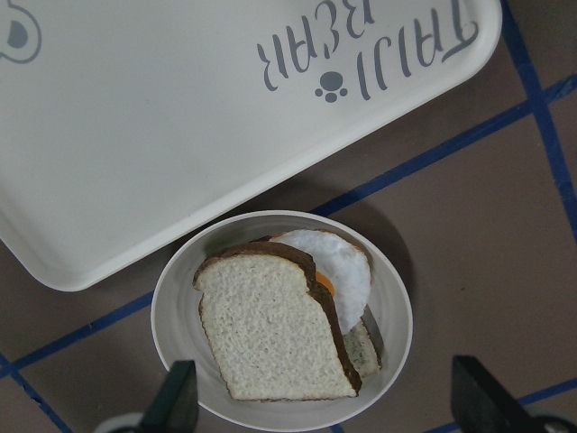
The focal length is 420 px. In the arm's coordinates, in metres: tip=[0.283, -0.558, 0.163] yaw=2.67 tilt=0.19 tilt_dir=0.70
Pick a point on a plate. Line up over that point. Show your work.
Plate: pixel (177, 328)
Spot straight below the gripper: (321, 241)
Offset right in the picture ≈ -0.118 m
Offset up in the picture ≈ -0.079 m
Picture right, in the arm's axes = (cos(yaw), sin(yaw)) = (cos(2.67), sin(2.67)) = (-0.891, 0.454)
Picture up, in the arm's axes = (-sin(yaw), cos(yaw)) = (-0.454, -0.891)
Move = offset right × picture right + offset up × picture up = -0.118 × (-0.891, 0.454) + (-0.079) × (-0.454, -0.891) = (0.141, 0.017) m
Target = tip + move = (0.283, -0.558) + (0.141, 0.017) = (0.424, -0.541) m
Distance to move = √(0.141² + 0.017²) = 0.142 m
Lined up to begin with (within 0.02 m)? 0.142 ≥ 0.02, so no
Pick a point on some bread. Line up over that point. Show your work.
Bread: pixel (265, 310)
Spot straight below the gripper: (321, 241)
Offset right in the picture ≈ -0.040 m
Offset up in the picture ≈ -0.046 m
Picture right, in the arm's axes = (cos(yaw), sin(yaw)) = (cos(2.67), sin(2.67)) = (-0.891, 0.454)
Picture up, in the arm's axes = (-sin(yaw), cos(yaw)) = (-0.454, -0.891)
Move = offset right × picture right + offset up × picture up = -0.040 × (-0.891, 0.454) + (-0.046) × (-0.454, -0.891) = (0.057, 0.023) m
Target = tip + move = (0.283, -0.558) + (0.057, 0.023) = (0.340, -0.535) m
Distance to move = √(0.057² + 0.023²) = 0.061 m
Lined up to begin with (within 0.02 m)? 0.061 ≥ 0.02, so no
